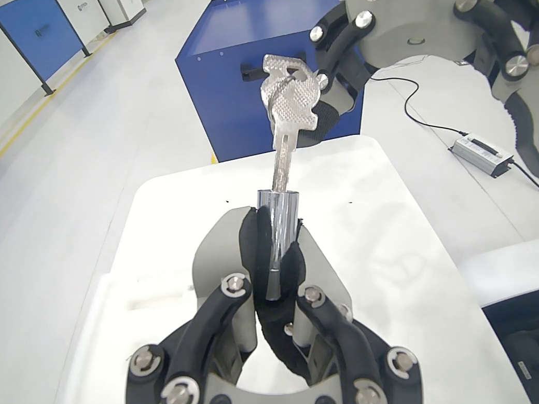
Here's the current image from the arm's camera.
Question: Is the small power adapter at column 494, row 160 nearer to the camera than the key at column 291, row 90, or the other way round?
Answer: key

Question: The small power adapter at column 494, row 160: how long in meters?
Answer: 0.29

